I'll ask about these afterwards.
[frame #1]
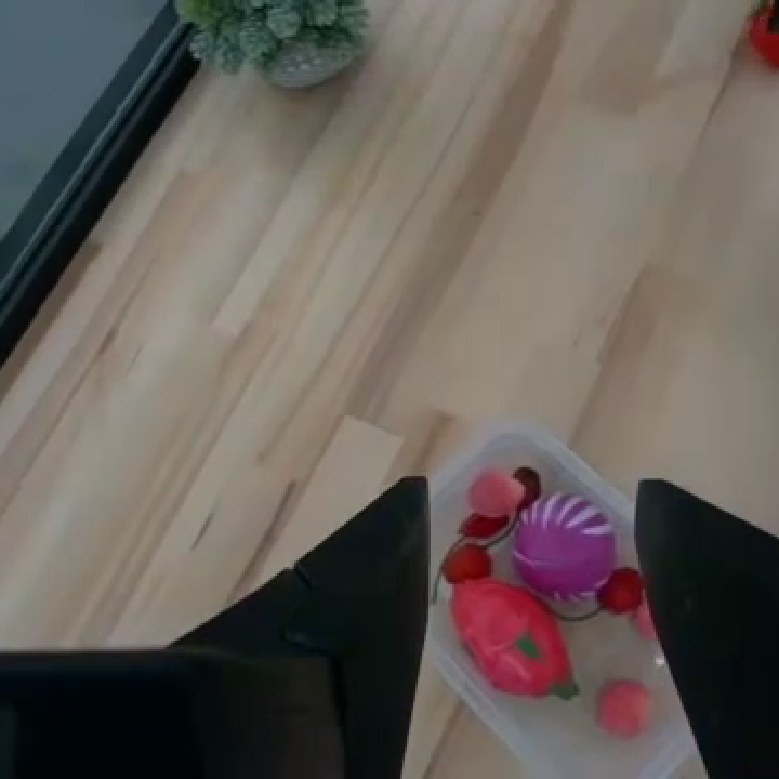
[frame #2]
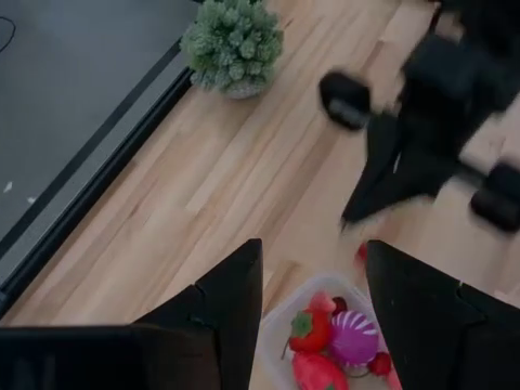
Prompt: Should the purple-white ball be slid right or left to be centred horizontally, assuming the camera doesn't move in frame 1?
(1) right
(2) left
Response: 2

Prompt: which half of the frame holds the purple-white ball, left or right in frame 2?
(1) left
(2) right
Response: 2

